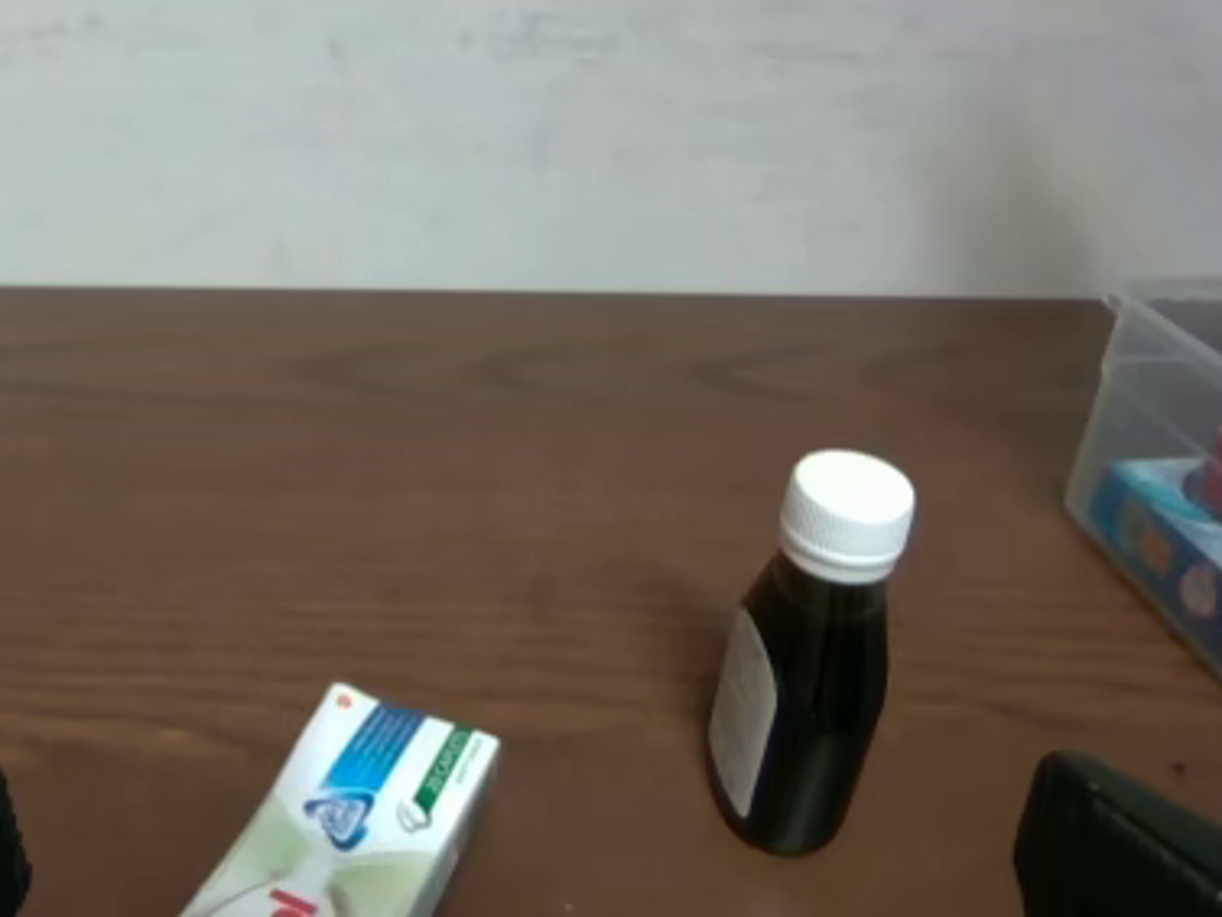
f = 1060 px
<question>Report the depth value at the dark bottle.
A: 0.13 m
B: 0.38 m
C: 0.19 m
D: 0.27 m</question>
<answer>D</answer>
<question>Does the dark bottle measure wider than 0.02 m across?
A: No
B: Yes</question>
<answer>B</answer>
